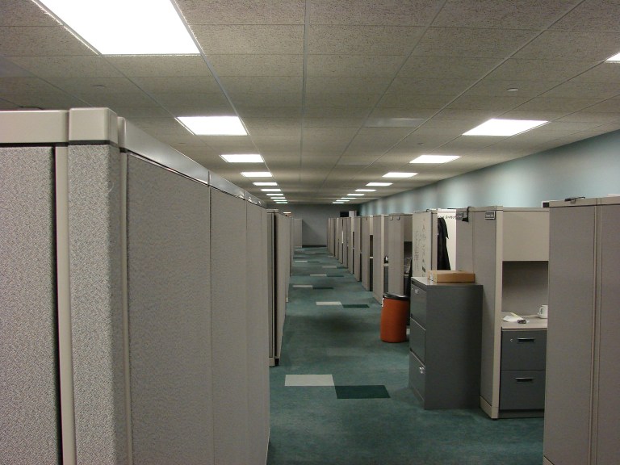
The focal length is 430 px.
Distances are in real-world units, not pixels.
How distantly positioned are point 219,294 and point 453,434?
96.3 inches

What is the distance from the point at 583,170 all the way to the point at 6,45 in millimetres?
6503

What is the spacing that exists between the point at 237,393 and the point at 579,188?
20.1 feet

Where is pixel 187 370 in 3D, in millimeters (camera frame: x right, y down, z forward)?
(-198, 224, 695)

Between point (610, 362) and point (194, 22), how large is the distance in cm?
271

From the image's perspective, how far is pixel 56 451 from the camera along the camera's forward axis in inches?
17.5

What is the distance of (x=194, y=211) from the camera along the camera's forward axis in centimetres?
75

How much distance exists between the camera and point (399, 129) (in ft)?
17.5

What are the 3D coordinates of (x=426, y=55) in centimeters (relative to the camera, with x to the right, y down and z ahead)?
(82, -124, 301)

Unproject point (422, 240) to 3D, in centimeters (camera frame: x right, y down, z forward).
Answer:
(129, 9, 490)

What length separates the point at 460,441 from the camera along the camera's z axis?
2.72 m

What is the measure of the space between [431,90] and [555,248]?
2169mm

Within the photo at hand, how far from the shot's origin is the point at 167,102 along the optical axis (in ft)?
13.9

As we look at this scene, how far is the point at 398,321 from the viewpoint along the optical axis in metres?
4.99

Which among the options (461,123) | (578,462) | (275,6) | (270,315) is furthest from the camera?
(461,123)

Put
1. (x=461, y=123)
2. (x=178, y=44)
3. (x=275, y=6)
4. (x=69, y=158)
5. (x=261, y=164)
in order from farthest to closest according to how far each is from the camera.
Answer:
(x=261, y=164) → (x=461, y=123) → (x=178, y=44) → (x=275, y=6) → (x=69, y=158)

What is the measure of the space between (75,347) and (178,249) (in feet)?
0.77

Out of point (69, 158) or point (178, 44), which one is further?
point (178, 44)

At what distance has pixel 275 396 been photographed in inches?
134

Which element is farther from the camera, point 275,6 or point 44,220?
point 275,6

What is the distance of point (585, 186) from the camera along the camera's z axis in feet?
18.8

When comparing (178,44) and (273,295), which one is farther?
(273,295)

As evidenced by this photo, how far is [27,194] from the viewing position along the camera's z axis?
1.44 feet
